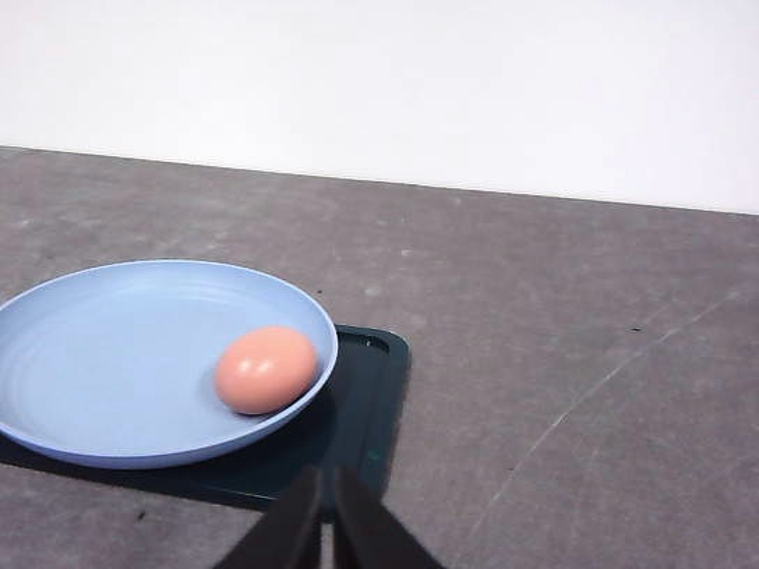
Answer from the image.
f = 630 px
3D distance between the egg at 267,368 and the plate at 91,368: 11.5 cm
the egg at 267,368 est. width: 5.1 cm
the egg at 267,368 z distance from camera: 31.9 cm
